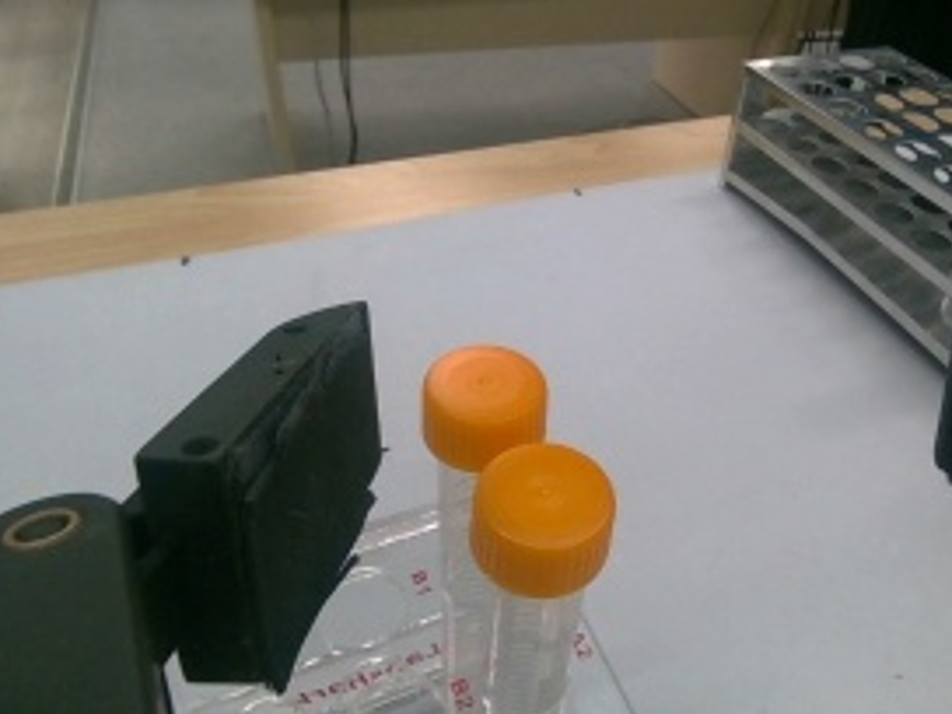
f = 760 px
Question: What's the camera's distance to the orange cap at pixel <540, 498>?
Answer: 10.9 centimeters

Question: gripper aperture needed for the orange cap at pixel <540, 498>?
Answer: 1.9 centimeters

